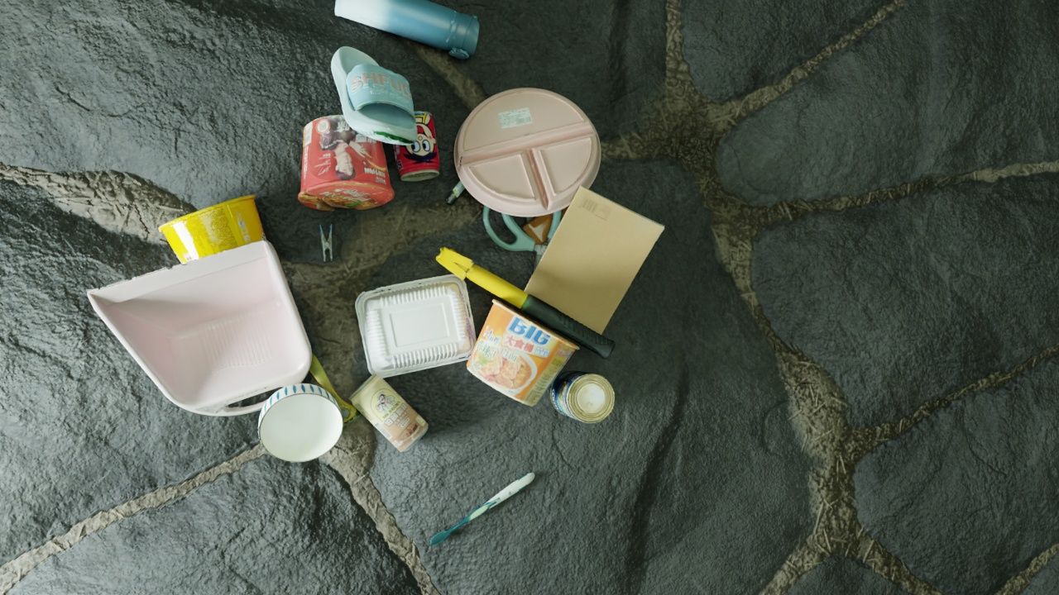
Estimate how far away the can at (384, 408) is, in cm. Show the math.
Opposite edges: (361, 385), (417, 440)
True size ~ 11.8 cm
Size in the image = sqrt((417 - 361)**2 + (440 - 385)**2) = 78 px
Focal length ~ 760 px
Distance from the camera = focal length * true size / size in the image = 760 * 11.8 / 78 = 115.0 cm
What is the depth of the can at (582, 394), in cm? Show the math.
Opposite edges: (550, 396), (615, 396)
True size ~ 10.0 cm
Size in the image = 615 - 550 = 65 px
Distance from the camera = focal length * true size / size in the image = 760 * 10.0 / 65 = 116.9 cm
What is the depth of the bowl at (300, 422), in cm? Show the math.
Opposite edges: (258, 423), (343, 423)
True size ~ 12.4 cm
Size in the image = 343 - 258 = 85 px
Distance from the camera = focal length * true size / size in the image = 760 * 12.4 / 85 = 110.9 cm
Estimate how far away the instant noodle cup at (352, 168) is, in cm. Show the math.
Opposite edges: (298, 194), (394, 194)
True size ~ 14.1 cm
Size in the image = 394 - 298 = 96 px
Distance from the camera = focal length * true size / size in the image = 760 * 14.1 / 96 = 111.6 cm
